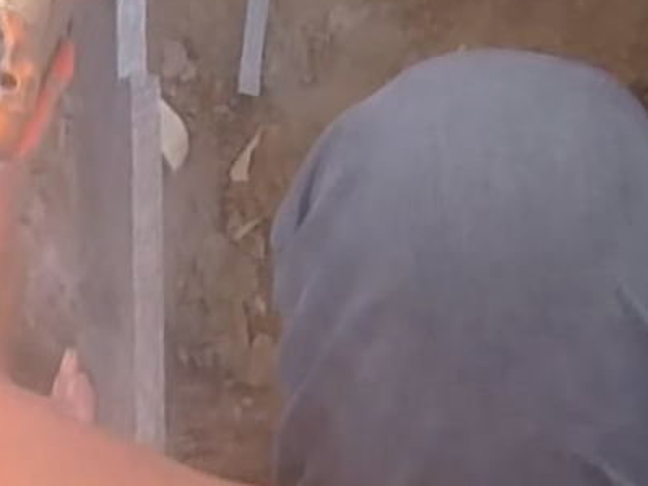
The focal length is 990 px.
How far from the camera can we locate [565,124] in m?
0.284

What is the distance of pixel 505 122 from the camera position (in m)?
0.287

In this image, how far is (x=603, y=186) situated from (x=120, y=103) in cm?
33.1

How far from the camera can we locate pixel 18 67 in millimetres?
462

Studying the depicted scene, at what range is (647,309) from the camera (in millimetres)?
290

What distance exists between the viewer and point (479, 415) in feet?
0.965

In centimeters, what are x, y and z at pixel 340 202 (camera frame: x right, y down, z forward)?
(0.5, -1.3, 31.7)

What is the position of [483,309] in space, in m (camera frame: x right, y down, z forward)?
(0.046, 0.019, 0.284)

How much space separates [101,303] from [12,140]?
139 millimetres

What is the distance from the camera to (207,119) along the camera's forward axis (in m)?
0.700

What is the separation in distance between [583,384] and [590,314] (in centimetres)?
2.1

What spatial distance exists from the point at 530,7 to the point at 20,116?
14.01 inches

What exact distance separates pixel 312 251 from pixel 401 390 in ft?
0.189

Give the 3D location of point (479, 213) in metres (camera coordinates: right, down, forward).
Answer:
(0.044, -0.008, 0.281)

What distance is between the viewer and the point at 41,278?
74.4 centimetres

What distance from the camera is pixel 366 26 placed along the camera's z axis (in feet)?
2.242

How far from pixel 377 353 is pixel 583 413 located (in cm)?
6.3

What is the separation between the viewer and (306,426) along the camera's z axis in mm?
338
